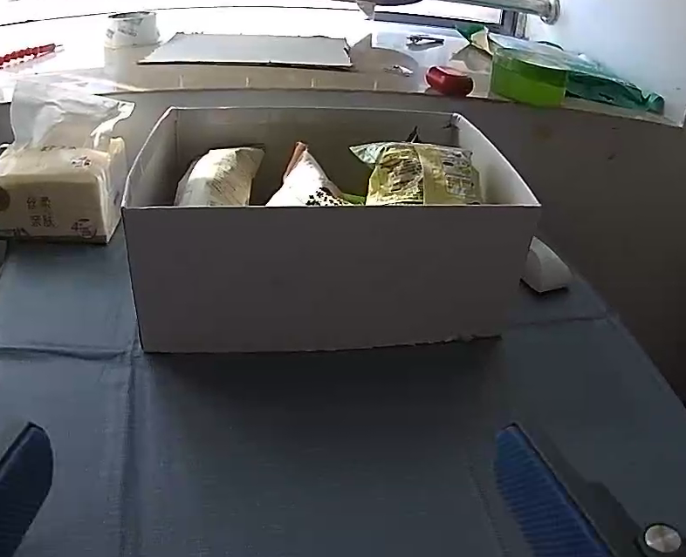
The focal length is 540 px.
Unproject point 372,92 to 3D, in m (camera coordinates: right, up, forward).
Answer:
(0.035, 0.204, 0.569)

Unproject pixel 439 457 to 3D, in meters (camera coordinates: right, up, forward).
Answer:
(0.063, -0.112, 0.323)

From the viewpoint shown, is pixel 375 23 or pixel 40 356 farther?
pixel 375 23

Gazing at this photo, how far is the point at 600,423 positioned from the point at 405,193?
0.226 m

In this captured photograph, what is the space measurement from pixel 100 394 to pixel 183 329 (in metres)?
0.074

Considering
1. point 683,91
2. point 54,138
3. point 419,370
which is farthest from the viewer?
point 683,91

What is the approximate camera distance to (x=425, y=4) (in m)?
0.973

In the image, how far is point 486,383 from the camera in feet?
1.250

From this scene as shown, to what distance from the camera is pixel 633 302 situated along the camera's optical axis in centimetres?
85.2

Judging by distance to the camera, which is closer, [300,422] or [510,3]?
[300,422]

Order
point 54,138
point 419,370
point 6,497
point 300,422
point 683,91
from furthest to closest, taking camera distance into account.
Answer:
1. point 683,91
2. point 54,138
3. point 419,370
4. point 300,422
5. point 6,497

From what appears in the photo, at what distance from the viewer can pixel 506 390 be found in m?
0.377

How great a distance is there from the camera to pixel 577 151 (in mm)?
660

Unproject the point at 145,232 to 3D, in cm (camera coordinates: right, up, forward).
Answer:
(-12.1, 2.8, 31.3)

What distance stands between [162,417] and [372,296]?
0.532 ft

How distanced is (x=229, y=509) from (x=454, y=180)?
278 millimetres

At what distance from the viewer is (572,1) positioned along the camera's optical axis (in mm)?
885

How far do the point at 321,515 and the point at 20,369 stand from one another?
0.237 m

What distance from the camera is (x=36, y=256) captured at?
17.64 inches

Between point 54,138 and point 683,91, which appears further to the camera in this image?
point 683,91

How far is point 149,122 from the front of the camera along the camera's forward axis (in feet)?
1.742

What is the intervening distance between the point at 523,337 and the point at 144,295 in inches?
11.69

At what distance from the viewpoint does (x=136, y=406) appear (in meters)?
0.326
